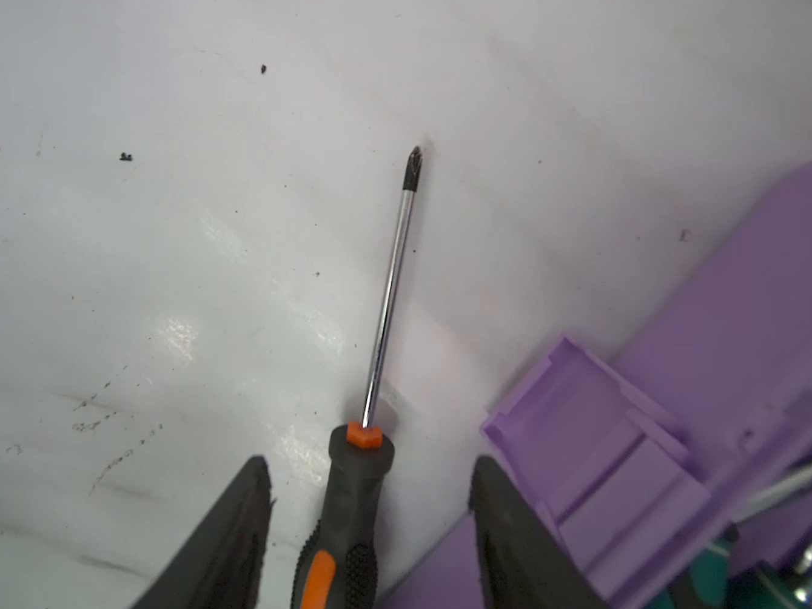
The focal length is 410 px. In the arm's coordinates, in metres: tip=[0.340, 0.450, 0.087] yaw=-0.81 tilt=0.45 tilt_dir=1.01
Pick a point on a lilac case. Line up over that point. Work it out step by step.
Lilac case: at (639, 449)
Where the gripper would land: (381, 384)
Error right in the image ≈ 0.068 m
Error up in the image ≈ 0.003 m
Image right, in the arm's axes = (cos(yaw), sin(yaw)) = (cos(-0.81), sin(-0.81)) = (0.689, -0.724)
Image up, in the arm's axes = (-sin(yaw), cos(yaw)) = (0.724, 0.689)
Move = error right × image right + error up × image up = 0.068 × (0.689, -0.724) + 0.003 × (0.724, 0.689) = (0.049, -0.047) m
Goal = tip + move = (0.340, 0.450) + (0.049, -0.047) = (0.389, 0.403) m
Length of the move = √(0.049² + (-0.047)²) = 0.068 m
Already lined up (within 0.02 m)? 0.068 ≥ 0.02, so no
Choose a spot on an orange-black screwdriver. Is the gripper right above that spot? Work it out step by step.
Orange-black screwdriver: at (336, 578)
Where the gripper would land: (381, 384)
Error right in the image ≈ -0.016 m
Error up in the image ≈ -0.060 m
Image right, in the arm's axes = (cos(yaw), sin(yaw)) = (cos(-0.81), sin(-0.81)) = (0.689, -0.724)
Image up, in the arm's axes = (-sin(yaw), cos(yaw)) = (0.724, 0.689)
Move = error right × image right + error up × image up = -0.016 × (0.689, -0.724) + (-0.060) × (0.724, 0.689) = (-0.054, -0.030) m
Goal = tip + move = (0.340, 0.450) + (-0.054, -0.030) = (0.286, 0.420) m
Length of the move = √((-0.054)² + (-0.030)²) = 0.062 m
Lined up (within 0.02 m)? 0.062 ≥ 0.02, so no
